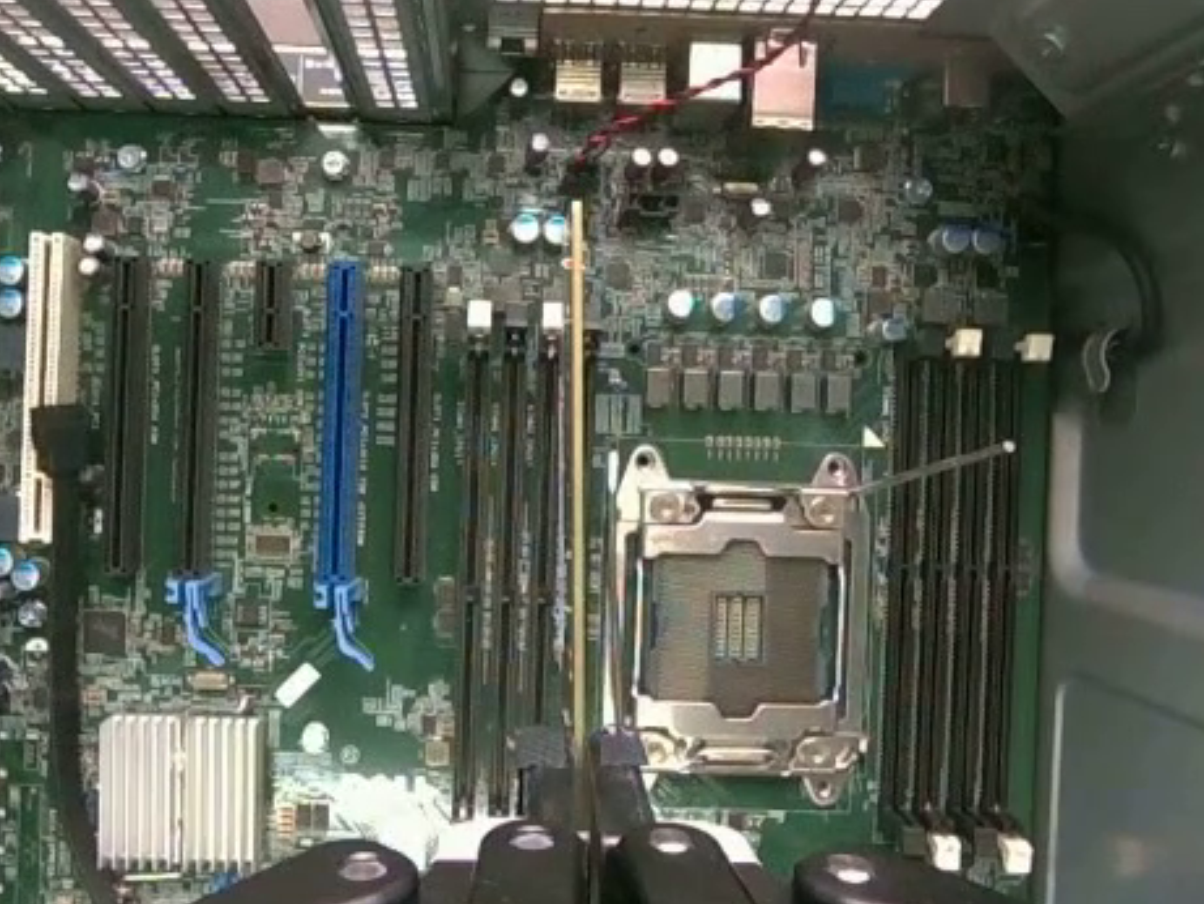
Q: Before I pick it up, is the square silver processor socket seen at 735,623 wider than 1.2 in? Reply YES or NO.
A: YES.
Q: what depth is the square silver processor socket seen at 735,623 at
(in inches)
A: I'd estimate 11.8 in.
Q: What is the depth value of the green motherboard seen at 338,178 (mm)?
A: Close to 298 mm.
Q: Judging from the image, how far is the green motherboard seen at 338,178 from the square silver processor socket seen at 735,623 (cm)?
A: I get 17.3 cm.
